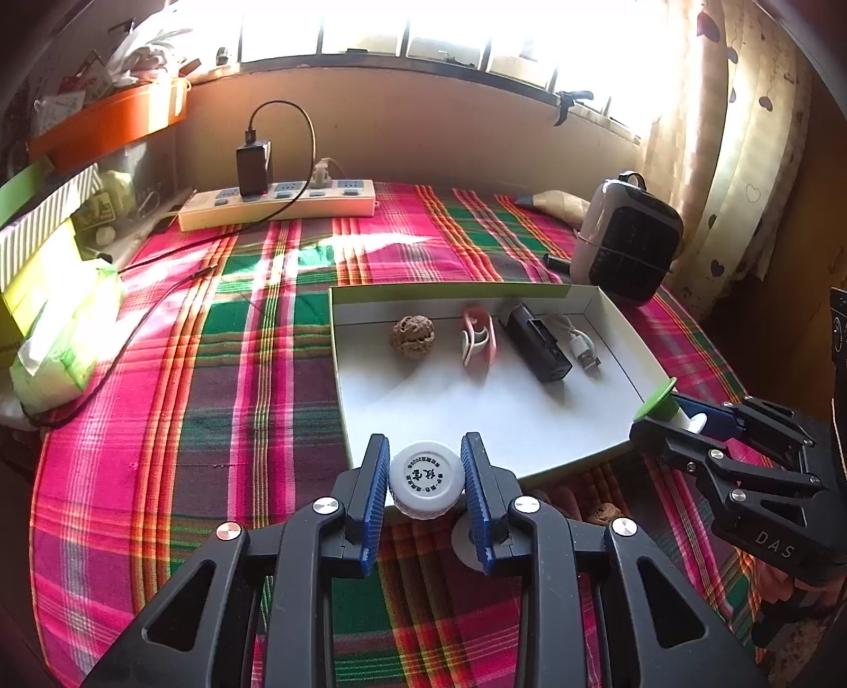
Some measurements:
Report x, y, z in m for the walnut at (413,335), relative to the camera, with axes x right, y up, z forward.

(-0.006, 0.015, 0.204)

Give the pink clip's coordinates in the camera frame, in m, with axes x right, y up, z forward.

(0.038, 0.017, 0.229)

